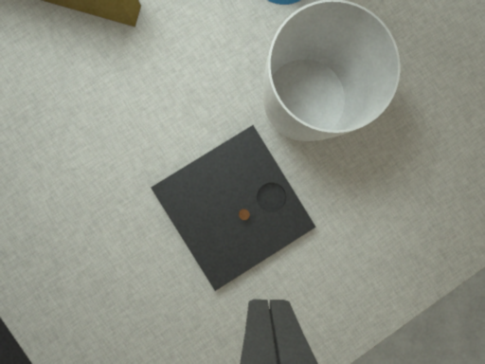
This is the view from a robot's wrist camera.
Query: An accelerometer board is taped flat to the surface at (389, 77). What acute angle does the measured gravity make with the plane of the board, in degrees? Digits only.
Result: 1
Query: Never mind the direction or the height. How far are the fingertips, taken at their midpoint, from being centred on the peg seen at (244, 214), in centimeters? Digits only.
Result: 1.1
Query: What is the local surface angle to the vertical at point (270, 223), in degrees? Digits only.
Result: 90
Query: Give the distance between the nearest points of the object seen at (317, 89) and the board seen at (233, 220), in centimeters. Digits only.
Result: 2.0
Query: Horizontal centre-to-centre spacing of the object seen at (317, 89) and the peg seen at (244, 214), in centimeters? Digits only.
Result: 16.1
